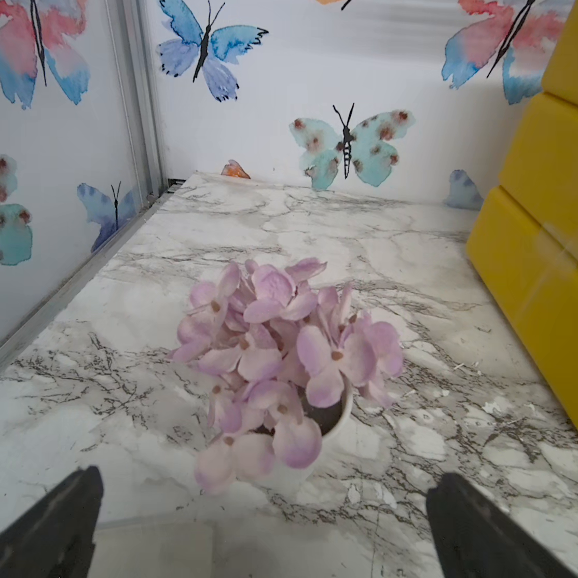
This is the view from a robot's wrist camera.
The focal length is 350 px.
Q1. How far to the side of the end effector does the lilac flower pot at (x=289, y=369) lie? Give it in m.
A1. right: 0.010

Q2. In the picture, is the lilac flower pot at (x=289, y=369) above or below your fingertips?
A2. above

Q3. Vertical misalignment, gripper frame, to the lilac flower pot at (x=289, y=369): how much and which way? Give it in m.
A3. up: 0.005

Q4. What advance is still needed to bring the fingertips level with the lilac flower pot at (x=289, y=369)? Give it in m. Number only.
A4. 0.039

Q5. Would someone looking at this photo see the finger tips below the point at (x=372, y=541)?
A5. no

